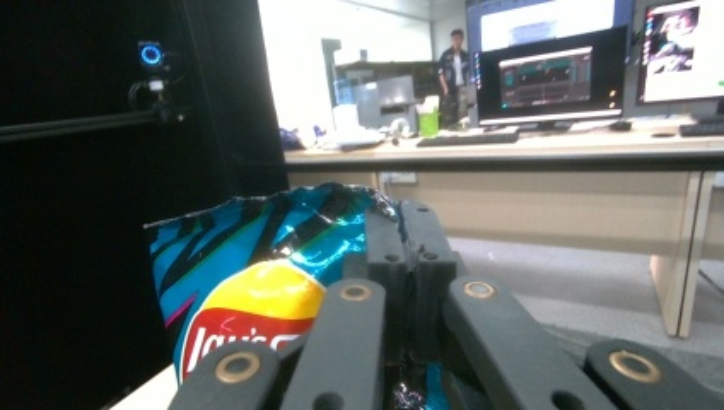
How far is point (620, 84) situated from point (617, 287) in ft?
2.970

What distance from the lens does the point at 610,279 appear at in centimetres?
177.6

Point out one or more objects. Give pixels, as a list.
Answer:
- crinkled bag (248, 282)

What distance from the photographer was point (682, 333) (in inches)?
53.67

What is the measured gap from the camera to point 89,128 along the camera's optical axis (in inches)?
44.28

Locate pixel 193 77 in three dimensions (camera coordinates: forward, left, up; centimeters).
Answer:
(137.1, 62.3, 47.5)

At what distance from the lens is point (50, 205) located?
3.500 feet

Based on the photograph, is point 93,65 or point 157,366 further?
point 157,366

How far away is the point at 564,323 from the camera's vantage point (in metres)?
1.522

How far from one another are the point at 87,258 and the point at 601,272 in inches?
85.28

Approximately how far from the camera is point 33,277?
1035 millimetres

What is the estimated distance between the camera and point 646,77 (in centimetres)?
142.0

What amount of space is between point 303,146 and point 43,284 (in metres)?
1.263

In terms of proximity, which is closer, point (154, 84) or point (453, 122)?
point (154, 84)

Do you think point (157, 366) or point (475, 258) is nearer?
point (157, 366)

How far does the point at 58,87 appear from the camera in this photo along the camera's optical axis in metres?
1.103

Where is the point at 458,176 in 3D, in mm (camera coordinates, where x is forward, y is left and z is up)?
(1567, -407, 123)

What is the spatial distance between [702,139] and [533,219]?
0.566 metres
